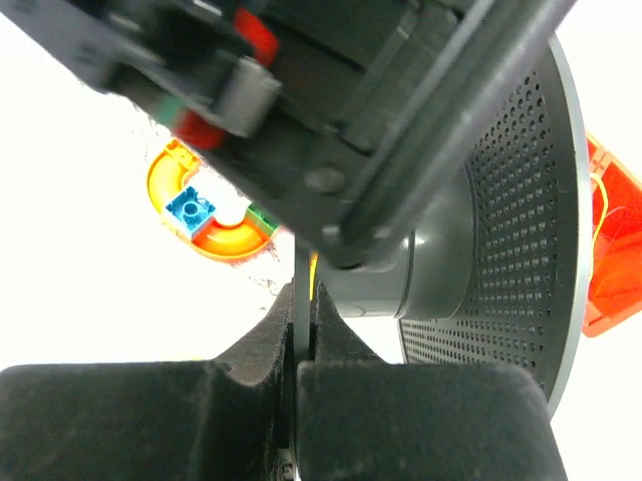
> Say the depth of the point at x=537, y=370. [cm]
10.5 cm
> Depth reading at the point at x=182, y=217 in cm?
32.5 cm
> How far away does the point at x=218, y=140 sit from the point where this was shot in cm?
6.0 cm
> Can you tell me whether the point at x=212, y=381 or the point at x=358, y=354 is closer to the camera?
The point at x=212, y=381
